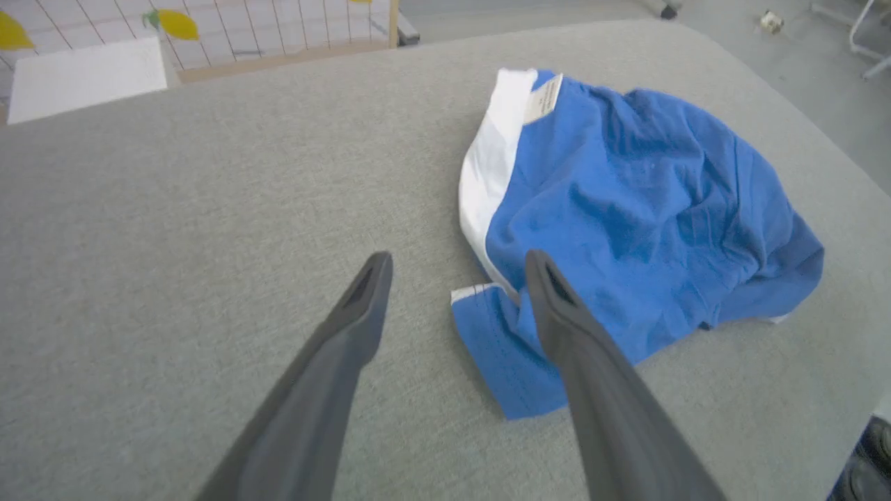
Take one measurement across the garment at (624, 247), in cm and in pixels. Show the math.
Actual size ≈ 17.1 cm
Opposite edges: (556, 74), (663, 347)
Apparent size = √((663 - 556)² + (347 - 74)²) = 293 px
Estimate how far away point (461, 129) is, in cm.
26.7
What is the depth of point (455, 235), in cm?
21.4
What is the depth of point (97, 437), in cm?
13.5
